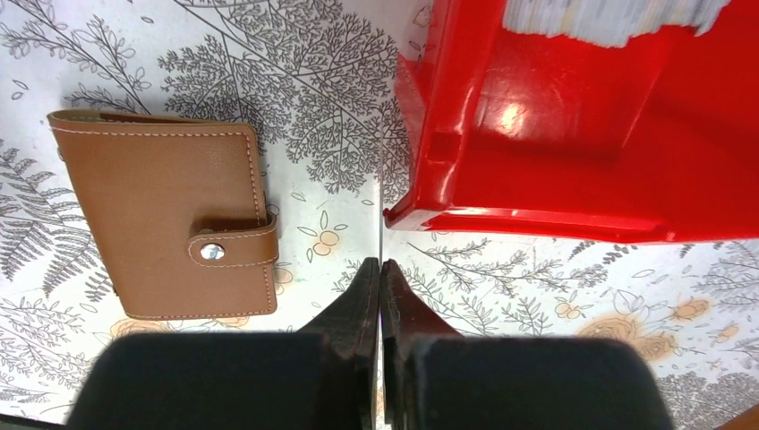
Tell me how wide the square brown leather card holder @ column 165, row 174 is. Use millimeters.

78 mm

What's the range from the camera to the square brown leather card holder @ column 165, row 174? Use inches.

6.1 in

